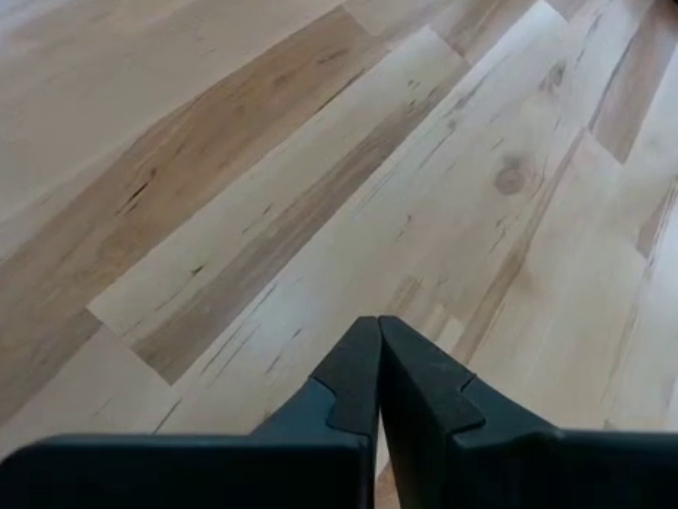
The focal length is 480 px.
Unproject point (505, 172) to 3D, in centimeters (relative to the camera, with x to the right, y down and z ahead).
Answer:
(10.5, -5.1, 30.0)

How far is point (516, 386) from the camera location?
0.243 metres

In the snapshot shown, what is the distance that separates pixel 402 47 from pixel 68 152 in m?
0.209

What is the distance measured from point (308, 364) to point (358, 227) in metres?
0.074

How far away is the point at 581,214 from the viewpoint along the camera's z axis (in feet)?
1.033

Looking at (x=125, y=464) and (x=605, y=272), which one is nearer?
(x=125, y=464)

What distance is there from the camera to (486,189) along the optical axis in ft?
0.944

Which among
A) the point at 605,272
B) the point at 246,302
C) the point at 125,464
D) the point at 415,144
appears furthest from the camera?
the point at 605,272

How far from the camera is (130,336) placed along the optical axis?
0.181 meters

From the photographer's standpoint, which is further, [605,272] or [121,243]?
[605,272]

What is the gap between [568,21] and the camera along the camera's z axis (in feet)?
1.340

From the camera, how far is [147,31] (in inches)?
9.25

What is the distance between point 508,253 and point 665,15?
0.415 meters

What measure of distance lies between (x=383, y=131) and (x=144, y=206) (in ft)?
0.453

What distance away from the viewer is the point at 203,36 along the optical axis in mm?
248

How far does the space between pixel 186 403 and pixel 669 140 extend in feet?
1.414

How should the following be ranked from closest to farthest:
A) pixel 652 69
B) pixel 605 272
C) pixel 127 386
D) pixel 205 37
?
pixel 127 386
pixel 205 37
pixel 605 272
pixel 652 69

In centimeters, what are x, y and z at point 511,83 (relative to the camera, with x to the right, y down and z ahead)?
(12.3, -12.2, 34.0)

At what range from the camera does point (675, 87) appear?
442 millimetres

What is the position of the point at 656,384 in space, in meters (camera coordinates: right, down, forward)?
(0.190, 0.078, 0.282)

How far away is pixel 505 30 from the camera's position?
36.3 centimetres

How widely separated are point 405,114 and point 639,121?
23.6 cm
